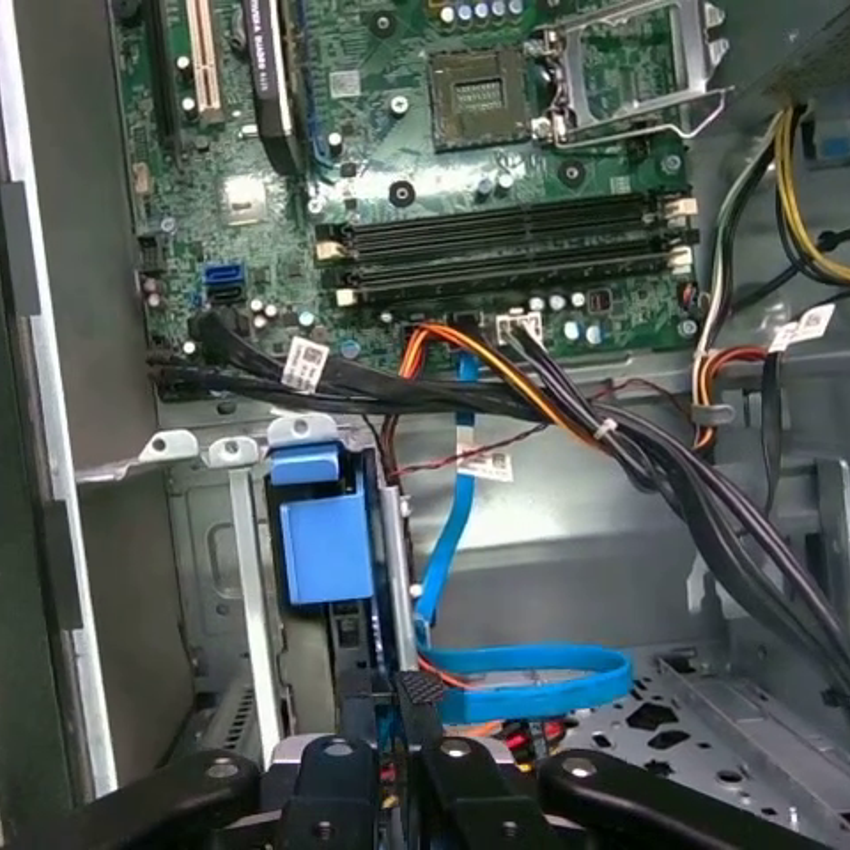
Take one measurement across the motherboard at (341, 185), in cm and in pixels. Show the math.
Real span ≈ 24.6 cm
Edges: (131, 185), (687, 185)
Span in the image = 687 − 131 = 556 px
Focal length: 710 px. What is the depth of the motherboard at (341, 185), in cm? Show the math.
Distance = focal length × real span / span in the image = 710 × 24.6 / 556 = 31.4 cm
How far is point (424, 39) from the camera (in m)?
0.309
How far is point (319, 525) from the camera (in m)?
0.178
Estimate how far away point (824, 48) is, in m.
0.241
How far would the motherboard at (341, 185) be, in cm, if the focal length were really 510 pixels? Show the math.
Distance = focal length × real span / span in the image = 510 × 24.6 / 556 = 22.6 cm
